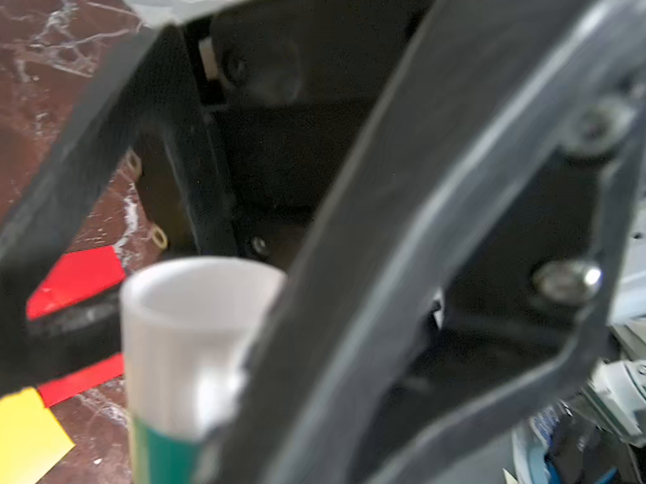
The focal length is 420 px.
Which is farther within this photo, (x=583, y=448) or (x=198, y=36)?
(x=583, y=448)

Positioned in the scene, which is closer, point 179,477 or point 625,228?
point 179,477

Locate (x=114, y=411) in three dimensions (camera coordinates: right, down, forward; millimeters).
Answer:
(-163, 126, 301)

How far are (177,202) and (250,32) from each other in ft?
0.127

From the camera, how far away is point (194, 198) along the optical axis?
0.330ft

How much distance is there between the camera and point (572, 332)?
0.076 meters

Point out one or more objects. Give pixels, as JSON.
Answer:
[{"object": "glue stick", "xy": [162, 472]}]

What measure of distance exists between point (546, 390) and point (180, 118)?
0.273 ft

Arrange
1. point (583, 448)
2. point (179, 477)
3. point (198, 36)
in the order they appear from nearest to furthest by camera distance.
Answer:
1. point (179, 477)
2. point (198, 36)
3. point (583, 448)

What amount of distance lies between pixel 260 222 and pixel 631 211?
0.238 feet

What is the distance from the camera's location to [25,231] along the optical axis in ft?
0.200

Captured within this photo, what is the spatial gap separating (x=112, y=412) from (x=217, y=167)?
10.87 inches

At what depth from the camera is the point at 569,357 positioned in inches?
3.02

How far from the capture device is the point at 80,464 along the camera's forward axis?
0.265m

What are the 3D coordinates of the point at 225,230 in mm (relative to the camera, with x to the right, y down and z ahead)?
(-27, -3, 113)

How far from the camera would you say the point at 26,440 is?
0.243 meters

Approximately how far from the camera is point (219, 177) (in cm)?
10.8

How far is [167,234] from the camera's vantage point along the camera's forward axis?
10.6cm
